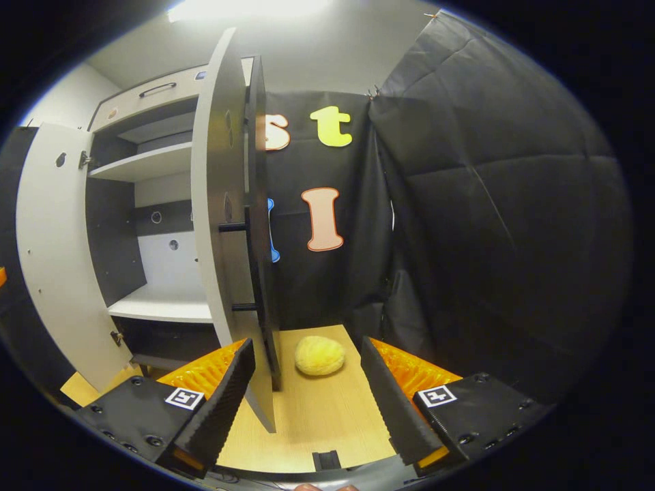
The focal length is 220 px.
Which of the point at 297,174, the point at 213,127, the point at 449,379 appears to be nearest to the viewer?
the point at 449,379

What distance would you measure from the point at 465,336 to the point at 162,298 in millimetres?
939

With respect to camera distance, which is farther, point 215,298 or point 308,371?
point 308,371

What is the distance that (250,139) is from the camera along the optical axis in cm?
33.6

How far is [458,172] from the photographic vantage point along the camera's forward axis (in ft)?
1.546

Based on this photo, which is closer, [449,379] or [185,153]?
[449,379]

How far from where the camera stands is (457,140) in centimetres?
43.5

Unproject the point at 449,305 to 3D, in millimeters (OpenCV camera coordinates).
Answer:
(414, 223, 625)

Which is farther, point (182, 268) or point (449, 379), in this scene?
point (182, 268)

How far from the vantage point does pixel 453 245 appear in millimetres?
564

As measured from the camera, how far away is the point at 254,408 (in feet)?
0.713

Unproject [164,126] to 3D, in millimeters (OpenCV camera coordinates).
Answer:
(-382, -336, 342)

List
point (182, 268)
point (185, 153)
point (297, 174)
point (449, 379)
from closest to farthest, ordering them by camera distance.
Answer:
point (449, 379) → point (185, 153) → point (182, 268) → point (297, 174)

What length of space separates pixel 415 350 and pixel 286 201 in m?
0.943

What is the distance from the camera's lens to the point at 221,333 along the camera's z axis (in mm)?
186

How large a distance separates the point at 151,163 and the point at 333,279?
86.4 cm

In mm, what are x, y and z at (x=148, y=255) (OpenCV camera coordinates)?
(-637, 36, 589)

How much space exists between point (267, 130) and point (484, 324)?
109.2 cm

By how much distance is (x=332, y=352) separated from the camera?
0.609 m

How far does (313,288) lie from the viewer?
0.960 metres

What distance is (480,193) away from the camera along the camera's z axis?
1.342 ft

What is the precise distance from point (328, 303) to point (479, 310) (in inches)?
27.12

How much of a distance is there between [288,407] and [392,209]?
0.962 metres
